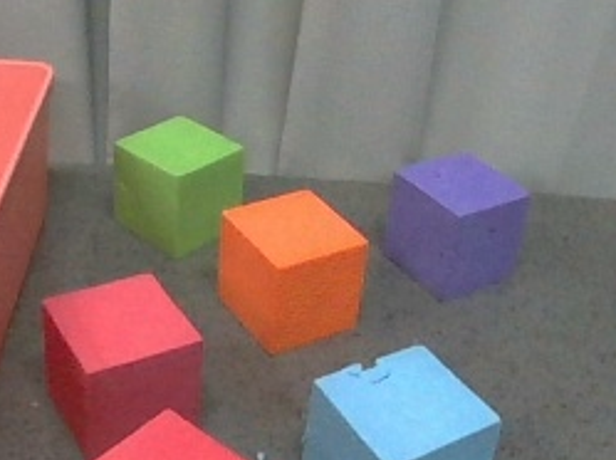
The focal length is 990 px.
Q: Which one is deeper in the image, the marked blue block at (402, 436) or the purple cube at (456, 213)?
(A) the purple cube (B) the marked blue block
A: A
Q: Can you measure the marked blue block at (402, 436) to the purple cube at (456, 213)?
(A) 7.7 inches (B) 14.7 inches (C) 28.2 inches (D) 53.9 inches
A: A
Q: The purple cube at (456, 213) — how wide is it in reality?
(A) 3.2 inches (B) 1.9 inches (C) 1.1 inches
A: A
